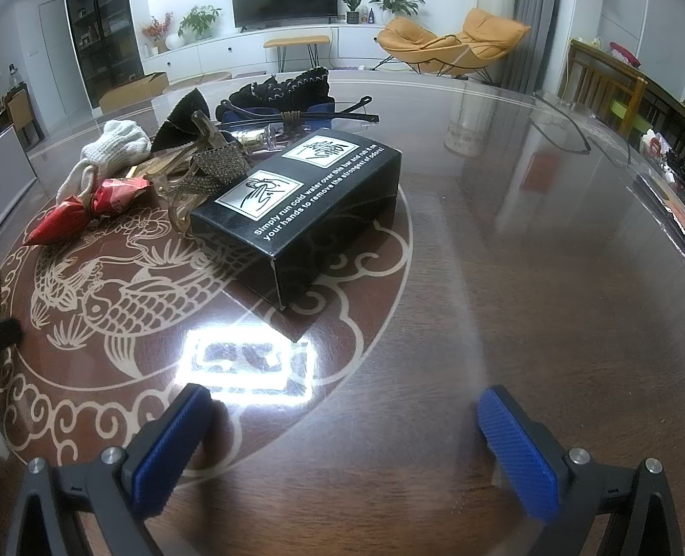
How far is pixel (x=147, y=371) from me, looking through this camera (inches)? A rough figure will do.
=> Maybe 5 inches.
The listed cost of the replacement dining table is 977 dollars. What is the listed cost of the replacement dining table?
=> The listed cost of the replacement dining table is 977 dollars.
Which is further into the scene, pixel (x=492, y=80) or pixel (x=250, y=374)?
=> Pixel (x=492, y=80) is deeper.
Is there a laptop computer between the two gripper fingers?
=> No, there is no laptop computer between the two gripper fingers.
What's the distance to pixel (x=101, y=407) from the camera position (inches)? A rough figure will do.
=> Estimated at 5 inches.
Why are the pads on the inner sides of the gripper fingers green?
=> The pads on the gripper fingers are blue, not green.
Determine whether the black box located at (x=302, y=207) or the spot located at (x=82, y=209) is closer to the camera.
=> The black box, by the look of it.
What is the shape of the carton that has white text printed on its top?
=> A rectangular box
